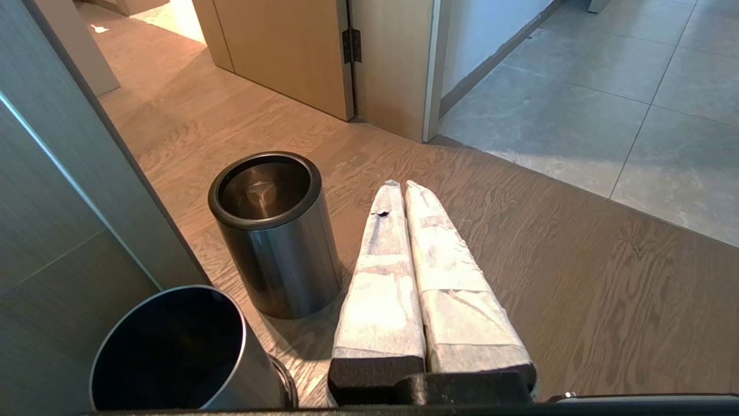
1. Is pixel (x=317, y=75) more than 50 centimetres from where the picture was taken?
yes
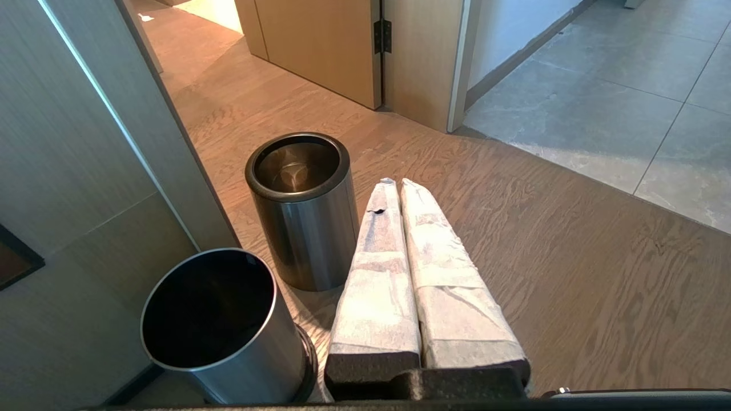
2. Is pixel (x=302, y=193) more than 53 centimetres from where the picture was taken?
yes
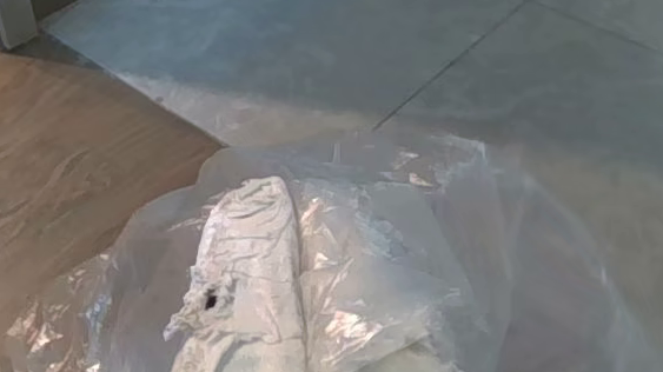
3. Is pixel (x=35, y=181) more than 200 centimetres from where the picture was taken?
no
